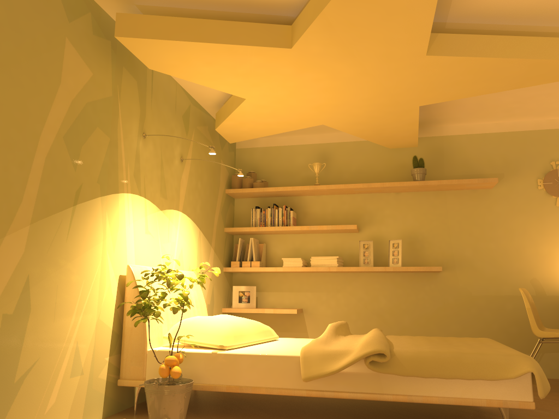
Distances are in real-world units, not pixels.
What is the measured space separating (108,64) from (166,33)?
0.44 metres

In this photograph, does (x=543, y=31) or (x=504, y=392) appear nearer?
(x=504, y=392)

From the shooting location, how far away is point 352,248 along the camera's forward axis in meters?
4.88

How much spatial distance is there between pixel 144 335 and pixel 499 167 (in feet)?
11.9

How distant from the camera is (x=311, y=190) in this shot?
15.8 ft

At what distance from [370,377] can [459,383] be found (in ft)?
1.46

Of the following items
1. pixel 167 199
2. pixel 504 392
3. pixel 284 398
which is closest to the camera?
pixel 504 392

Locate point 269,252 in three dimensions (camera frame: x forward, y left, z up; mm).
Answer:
(5065, 100, -454)

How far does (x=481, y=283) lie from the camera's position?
14.9 ft

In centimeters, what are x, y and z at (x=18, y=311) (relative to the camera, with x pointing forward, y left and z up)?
(219, 118, -46)

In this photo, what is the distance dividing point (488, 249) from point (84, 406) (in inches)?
145

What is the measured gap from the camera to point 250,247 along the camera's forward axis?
4.85 meters

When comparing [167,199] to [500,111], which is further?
[500,111]

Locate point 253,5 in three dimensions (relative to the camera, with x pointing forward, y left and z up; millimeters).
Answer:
(2867, 157, 1208)

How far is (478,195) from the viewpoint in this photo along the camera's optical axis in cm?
469

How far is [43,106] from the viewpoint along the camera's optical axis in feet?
7.84

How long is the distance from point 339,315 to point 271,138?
2.01 m

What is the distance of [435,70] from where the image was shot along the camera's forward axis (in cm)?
313

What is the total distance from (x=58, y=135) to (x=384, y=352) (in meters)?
2.00

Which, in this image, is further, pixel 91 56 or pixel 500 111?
pixel 500 111

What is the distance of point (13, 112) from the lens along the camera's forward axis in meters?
2.20

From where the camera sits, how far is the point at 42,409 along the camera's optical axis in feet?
7.60

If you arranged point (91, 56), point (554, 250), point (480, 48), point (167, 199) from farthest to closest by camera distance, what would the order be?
point (554, 250), point (167, 199), point (480, 48), point (91, 56)
